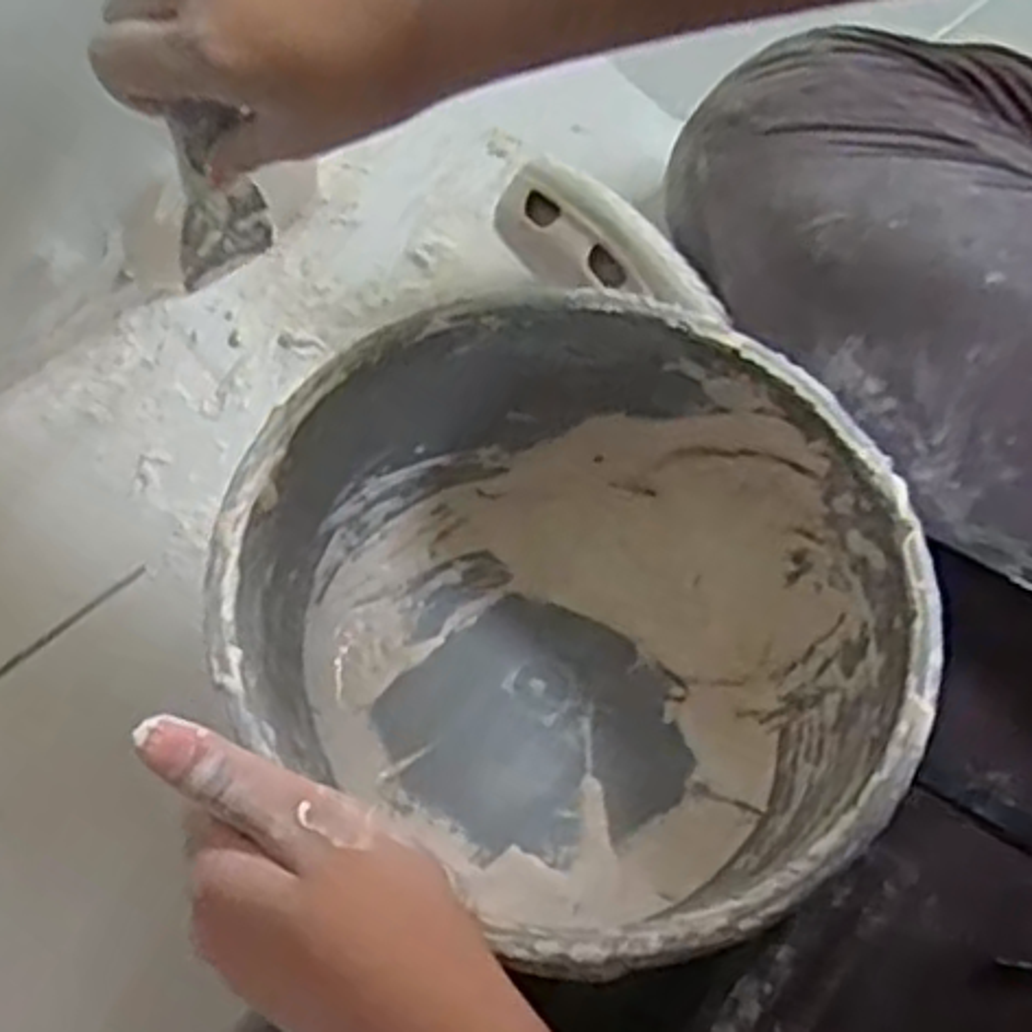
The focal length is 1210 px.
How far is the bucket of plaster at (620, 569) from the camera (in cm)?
45.3
